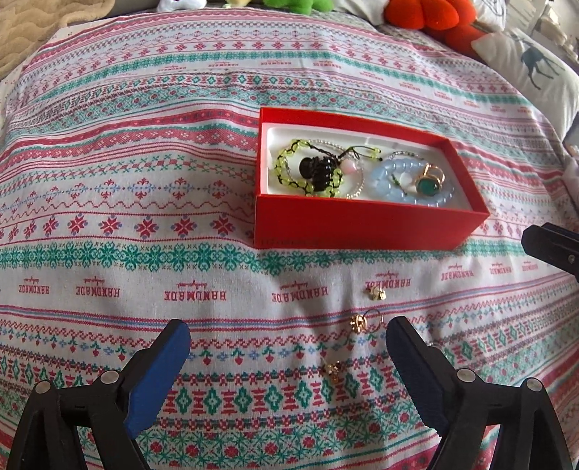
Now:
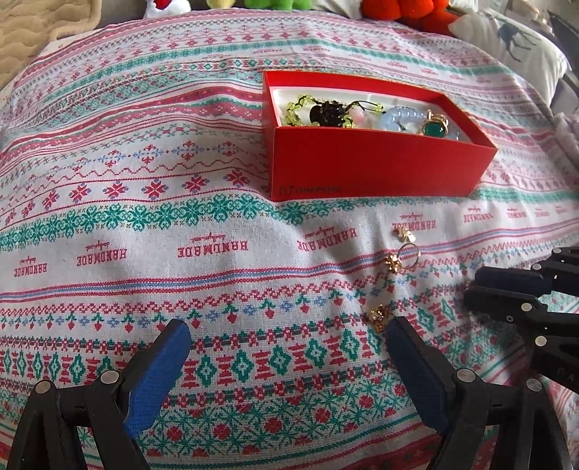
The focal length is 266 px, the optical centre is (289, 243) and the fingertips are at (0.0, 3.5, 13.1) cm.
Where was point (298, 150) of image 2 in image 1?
[278, 213]
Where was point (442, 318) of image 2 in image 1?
[390, 380]
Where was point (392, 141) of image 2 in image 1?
[374, 209]
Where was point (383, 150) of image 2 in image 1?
[364, 216]
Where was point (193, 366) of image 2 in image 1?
[173, 395]
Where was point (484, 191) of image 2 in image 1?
[471, 245]
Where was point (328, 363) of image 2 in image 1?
[281, 408]
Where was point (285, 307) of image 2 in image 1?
[253, 356]
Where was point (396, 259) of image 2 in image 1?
[361, 319]
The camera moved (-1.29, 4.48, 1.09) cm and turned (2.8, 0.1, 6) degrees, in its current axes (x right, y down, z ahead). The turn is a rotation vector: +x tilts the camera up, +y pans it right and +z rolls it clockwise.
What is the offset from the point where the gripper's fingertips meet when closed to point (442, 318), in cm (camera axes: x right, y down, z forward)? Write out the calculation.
Match in image 1: (390, 380)
Lens distortion: too large to triangulate
Estimated depth ≈ 13.7 cm
Right of the camera ≈ 9.2 cm
Down from the camera ≈ 4.5 cm
Offset = (right, down, depth) - fingertips = (9.2, 4.5, 13.7) - (0.0, 3.5, 13.1) = (9.2, 1.0, 0.6) cm
Would the fingertips close on that exact spot? no
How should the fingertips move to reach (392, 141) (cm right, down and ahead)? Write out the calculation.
Match in image 1: (374, 209)
Lens distortion: too large to triangulate
Estimated depth ≈ 14.7 cm
Right of the camera ≈ 6.3 cm
Down from the camera ≈ -6.2 cm
Offset = (right, down, depth) - fingertips = (6.3, -6.2, 14.7) - (0.0, 3.5, 13.1) = (6.3, -9.7, 1.6) cm
Would the fingertips close on that exact spot? no
